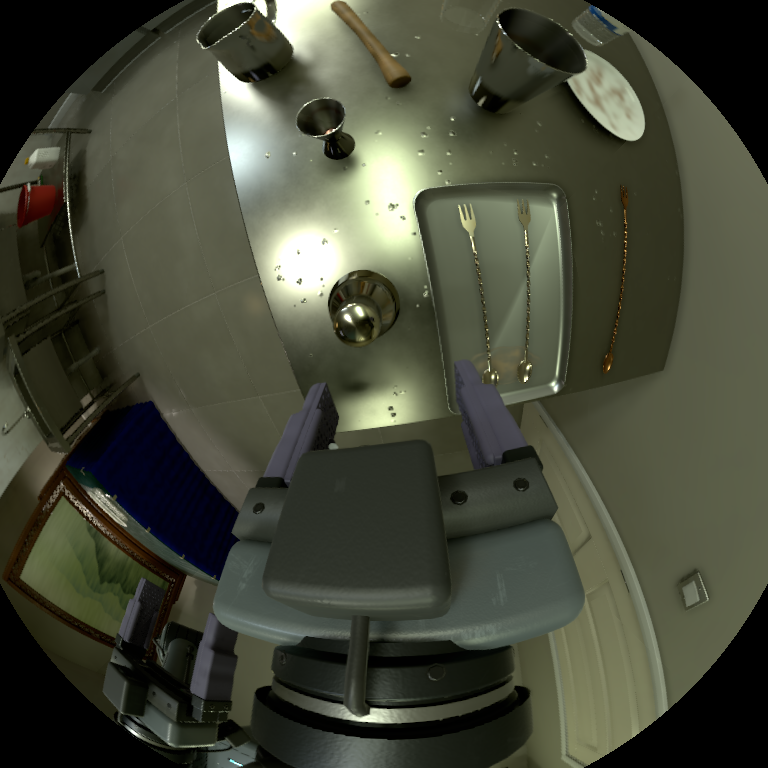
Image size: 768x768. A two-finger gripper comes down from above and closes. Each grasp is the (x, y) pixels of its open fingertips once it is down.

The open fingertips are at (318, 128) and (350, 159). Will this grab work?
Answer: Yes

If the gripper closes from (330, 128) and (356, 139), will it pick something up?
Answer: Yes

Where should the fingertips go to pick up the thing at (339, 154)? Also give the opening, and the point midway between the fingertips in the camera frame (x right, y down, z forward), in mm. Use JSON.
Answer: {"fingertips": [[313, 142], [364, 129]], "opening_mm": 50, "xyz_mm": [-43, -233, 163]}

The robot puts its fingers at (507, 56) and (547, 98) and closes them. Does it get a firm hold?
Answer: No

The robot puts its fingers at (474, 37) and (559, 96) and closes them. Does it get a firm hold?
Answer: Yes

